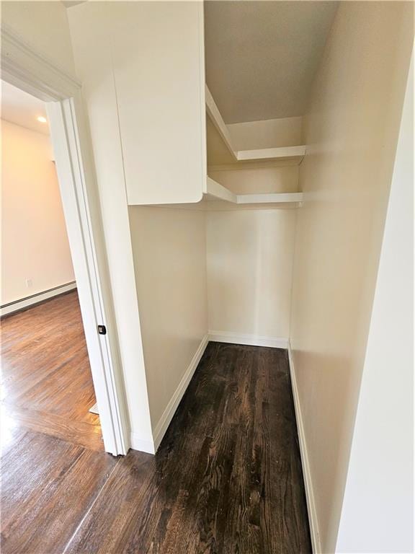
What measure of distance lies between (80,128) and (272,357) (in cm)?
250

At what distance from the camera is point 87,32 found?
3.56 feet

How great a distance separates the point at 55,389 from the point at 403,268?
8.90 feet

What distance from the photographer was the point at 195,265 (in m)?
2.39

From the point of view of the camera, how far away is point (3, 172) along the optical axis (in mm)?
3727

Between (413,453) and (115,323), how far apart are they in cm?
135

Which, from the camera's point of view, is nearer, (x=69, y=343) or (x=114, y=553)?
(x=114, y=553)

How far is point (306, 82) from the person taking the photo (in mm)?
1621

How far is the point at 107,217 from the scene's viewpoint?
1.28 meters

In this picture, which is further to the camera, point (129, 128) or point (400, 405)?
point (129, 128)

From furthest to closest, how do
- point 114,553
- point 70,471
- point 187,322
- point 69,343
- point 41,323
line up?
1. point 41,323
2. point 69,343
3. point 187,322
4. point 70,471
5. point 114,553

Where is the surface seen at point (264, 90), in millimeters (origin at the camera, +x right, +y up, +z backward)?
(402, 1306, -1713)

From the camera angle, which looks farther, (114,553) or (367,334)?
(114,553)

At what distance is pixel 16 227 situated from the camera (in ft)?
13.1

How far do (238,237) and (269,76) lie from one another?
1.35m

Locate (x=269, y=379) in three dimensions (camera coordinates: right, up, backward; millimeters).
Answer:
(577, -955, -2289)

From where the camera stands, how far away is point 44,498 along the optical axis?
1.38 metres

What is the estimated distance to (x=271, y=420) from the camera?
72.2 inches

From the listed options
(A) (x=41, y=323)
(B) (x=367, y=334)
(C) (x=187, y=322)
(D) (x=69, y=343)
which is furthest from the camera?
(A) (x=41, y=323)

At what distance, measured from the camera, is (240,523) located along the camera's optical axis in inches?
48.4

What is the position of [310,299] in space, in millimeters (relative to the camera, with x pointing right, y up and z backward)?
(658, -144, -1554)

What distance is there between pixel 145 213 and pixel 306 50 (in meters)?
1.26

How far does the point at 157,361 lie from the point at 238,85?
6.37 ft
